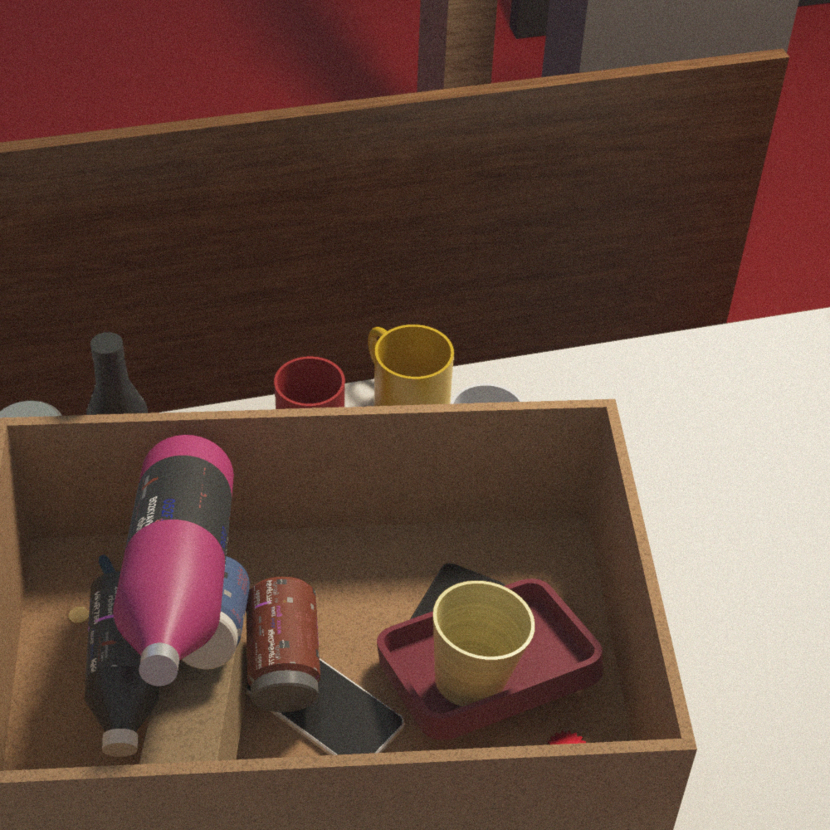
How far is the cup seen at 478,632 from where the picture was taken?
1.45 meters
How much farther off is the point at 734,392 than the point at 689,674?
0.28 meters
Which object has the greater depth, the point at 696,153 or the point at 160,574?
the point at 696,153
